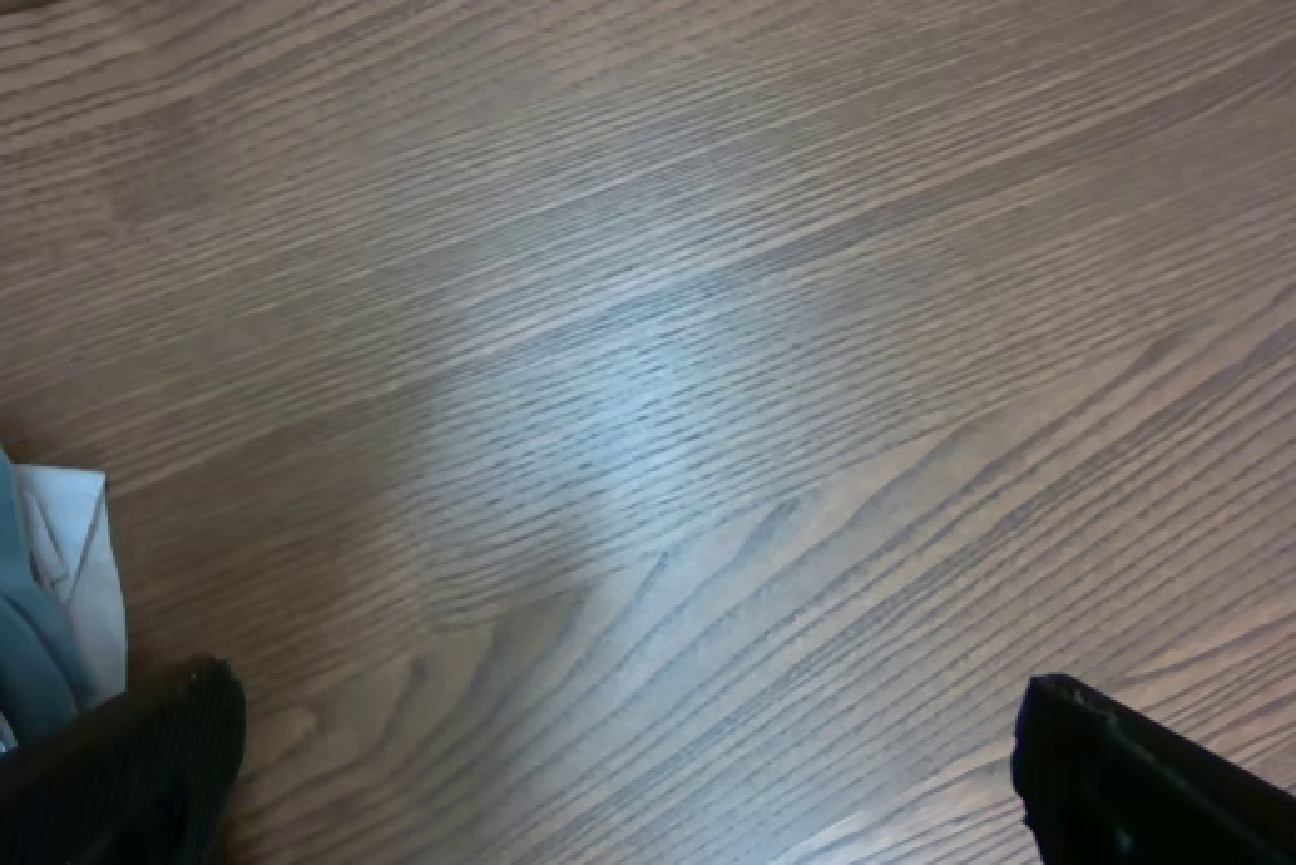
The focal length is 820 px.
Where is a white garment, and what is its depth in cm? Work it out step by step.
Location: (61, 497)
Edges: (58, 469), (90, 680)
Apparent size = √((90 − 58)² + (680 − 469)²) = 213 px
True size ≈ 6.7 cm
Depth = focal length × true size ÷ apparent size = 820 × 6.7 ÷ 213 = 25.8 cm
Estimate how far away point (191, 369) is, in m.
0.275
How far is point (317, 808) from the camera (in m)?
0.271
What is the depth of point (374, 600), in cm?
28.0
